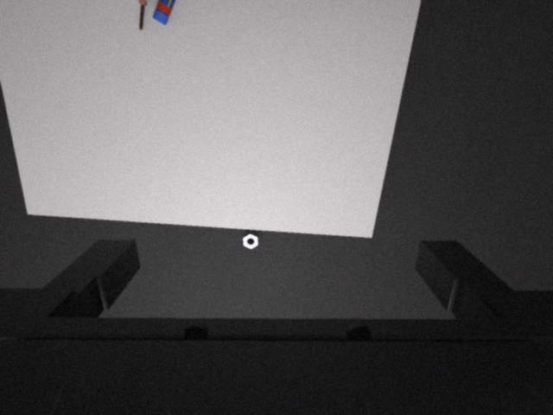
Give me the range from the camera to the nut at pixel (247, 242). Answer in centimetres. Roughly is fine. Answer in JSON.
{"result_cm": 38}

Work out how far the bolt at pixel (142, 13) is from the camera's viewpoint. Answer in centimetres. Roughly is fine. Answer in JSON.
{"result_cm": 30}

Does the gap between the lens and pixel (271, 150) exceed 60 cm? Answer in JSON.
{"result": false}

